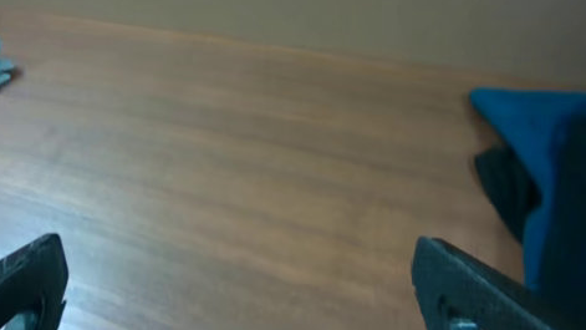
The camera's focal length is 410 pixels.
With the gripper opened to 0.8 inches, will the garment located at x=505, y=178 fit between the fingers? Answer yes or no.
No
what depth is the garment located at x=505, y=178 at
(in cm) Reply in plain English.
The estimated depth of the garment located at x=505, y=178 from the camera is 39.7 centimeters.
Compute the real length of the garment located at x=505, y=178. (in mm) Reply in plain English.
The longest side of the garment located at x=505, y=178 is approximately 78 millimeters.
